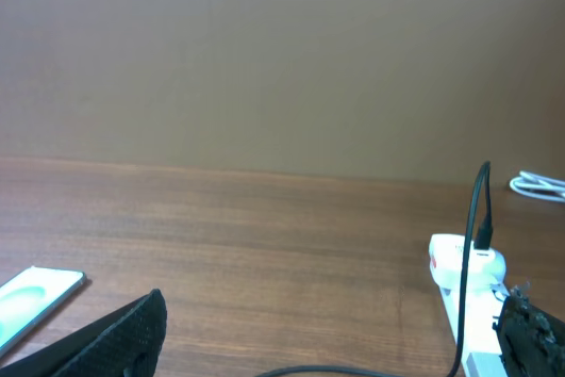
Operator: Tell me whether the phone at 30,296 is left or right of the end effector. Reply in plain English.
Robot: Aligning the TCP with the phone at 30,296 requires a shift to the left.
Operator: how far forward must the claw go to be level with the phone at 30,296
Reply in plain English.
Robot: Measured along the approach axis, the fingertips are short of the phone at 30,296 by 18.3 centimetres.
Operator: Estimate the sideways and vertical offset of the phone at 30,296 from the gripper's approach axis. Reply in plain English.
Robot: The in-plane displacement from the gripper axis to the phone at 30,296 amounts to 29.4 centimetres to the left and 16.4 centimetres down.
